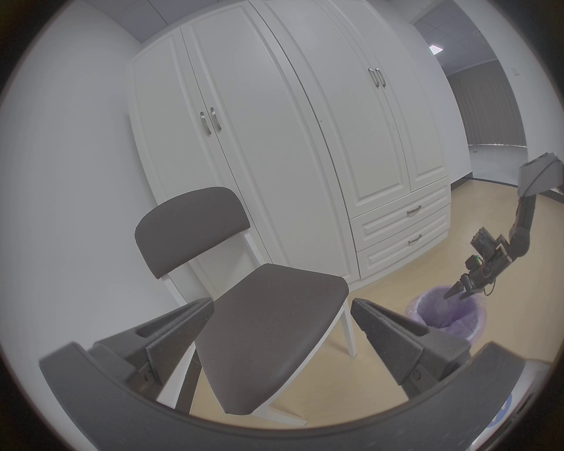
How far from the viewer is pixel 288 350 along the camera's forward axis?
0.766 ft

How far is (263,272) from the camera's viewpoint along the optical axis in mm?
541

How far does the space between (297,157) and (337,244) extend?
0.426 metres

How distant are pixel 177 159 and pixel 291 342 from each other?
0.748 meters

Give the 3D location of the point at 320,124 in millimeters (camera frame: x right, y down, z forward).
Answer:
(155, -410, 536)

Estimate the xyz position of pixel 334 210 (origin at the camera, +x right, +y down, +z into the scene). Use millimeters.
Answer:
(230, -71, 641)

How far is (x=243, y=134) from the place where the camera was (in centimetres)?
53.2

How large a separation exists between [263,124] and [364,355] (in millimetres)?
1011

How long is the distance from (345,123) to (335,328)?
0.938m

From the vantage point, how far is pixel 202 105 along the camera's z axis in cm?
48.1

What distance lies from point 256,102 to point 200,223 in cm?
51.1

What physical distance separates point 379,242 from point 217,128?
0.921 metres

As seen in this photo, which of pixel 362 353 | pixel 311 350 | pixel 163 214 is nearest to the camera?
pixel 311 350

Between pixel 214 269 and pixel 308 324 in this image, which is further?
pixel 214 269

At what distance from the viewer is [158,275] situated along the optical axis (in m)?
0.372

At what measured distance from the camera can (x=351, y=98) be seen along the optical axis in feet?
1.648

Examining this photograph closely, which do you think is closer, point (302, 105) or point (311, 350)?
point (311, 350)

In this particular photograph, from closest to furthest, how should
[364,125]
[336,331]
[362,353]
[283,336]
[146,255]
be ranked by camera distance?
[283,336] → [146,255] → [362,353] → [364,125] → [336,331]

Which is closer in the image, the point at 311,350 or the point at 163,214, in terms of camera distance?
the point at 311,350

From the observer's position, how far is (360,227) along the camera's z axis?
2.205 ft

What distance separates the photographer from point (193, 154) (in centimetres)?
53.8

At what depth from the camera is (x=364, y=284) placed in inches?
31.01

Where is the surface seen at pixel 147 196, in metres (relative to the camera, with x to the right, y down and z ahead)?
(-0.843, -0.185, 0.751)
